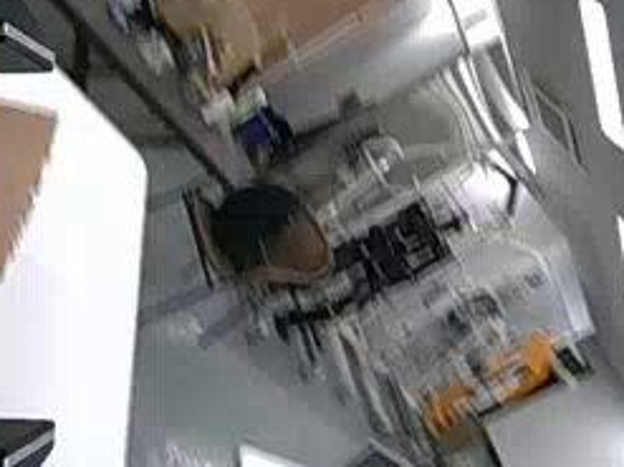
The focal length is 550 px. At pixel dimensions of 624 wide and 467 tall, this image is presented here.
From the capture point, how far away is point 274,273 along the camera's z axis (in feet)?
7.180

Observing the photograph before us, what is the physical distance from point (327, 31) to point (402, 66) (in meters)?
1.617

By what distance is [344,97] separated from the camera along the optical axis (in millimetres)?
5403

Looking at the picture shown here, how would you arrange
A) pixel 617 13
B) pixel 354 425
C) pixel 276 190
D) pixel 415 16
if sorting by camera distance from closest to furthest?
pixel 276 190, pixel 617 13, pixel 354 425, pixel 415 16

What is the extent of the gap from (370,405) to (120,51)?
368.5 centimetres

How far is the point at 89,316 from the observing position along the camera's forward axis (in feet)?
2.132

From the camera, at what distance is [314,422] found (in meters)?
3.382

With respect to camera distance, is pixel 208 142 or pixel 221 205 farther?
pixel 221 205

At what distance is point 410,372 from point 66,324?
5211 mm

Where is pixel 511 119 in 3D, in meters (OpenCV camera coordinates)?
(2.044, -1.167, 5.663)

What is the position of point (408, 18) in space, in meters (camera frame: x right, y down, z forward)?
(0.939, -2.111, 5.424)

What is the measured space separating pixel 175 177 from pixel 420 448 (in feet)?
11.113

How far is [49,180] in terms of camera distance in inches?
28.44

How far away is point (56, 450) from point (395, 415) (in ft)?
15.466

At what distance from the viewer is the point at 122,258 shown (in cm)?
77.0

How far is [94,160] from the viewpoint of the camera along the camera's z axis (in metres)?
0.847

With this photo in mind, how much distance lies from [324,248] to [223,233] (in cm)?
44.7

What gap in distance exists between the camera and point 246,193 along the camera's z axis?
223.4cm

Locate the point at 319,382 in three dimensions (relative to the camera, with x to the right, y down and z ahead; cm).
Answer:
(5.0, 104.6, 382.6)

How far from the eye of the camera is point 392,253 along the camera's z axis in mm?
3307

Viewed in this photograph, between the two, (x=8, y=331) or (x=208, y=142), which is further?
(x=208, y=142)

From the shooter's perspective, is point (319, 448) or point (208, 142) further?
point (319, 448)

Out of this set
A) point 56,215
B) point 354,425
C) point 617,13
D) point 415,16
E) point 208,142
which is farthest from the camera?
point 415,16
